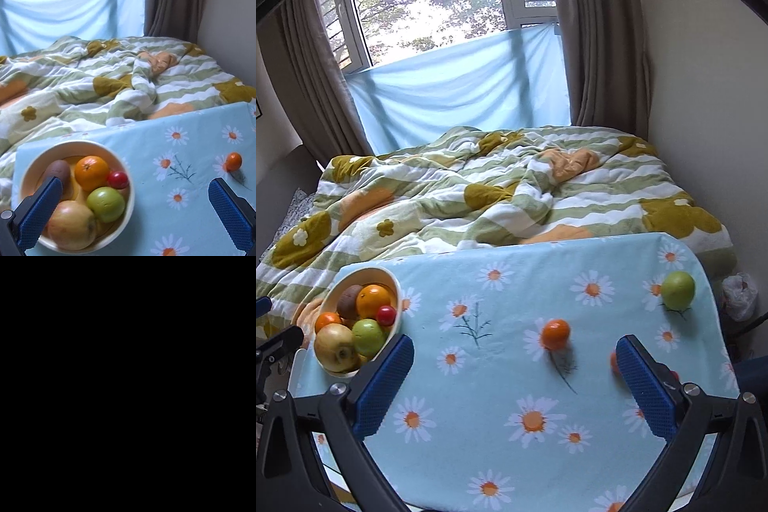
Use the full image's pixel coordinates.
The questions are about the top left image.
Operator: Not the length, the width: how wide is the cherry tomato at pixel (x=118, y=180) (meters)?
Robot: 0.031
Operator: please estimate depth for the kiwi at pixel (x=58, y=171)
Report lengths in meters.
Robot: 0.261
